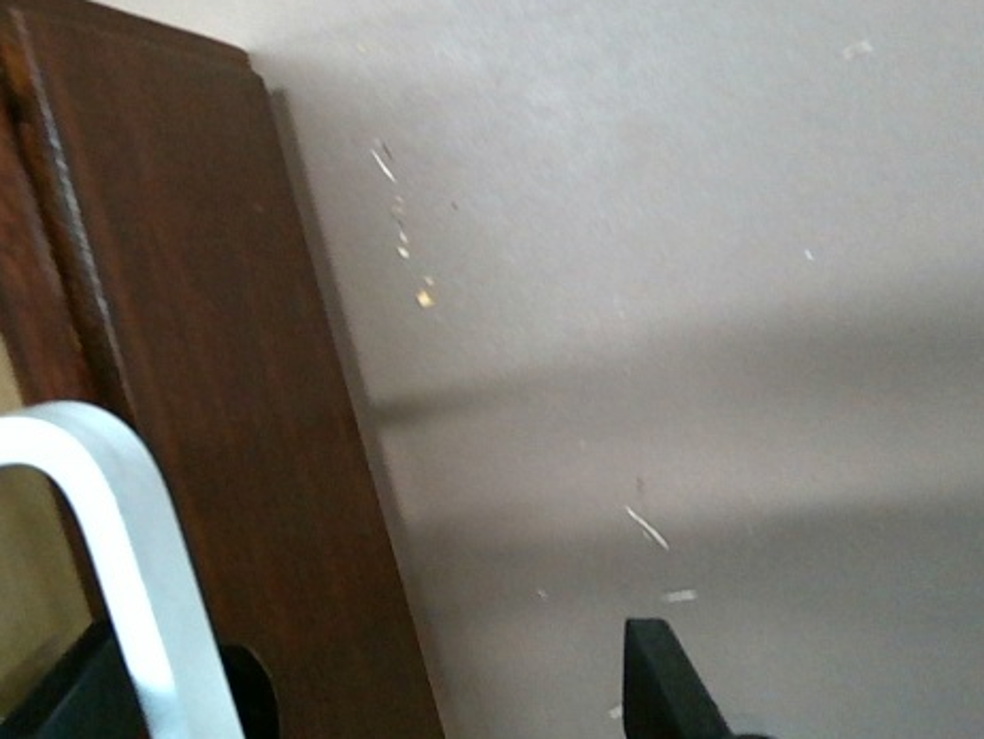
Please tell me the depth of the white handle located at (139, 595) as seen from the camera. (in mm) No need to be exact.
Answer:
124 millimeters
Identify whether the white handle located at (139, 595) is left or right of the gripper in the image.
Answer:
left
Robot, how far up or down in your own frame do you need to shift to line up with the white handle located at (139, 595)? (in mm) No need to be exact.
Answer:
up: 25 millimeters
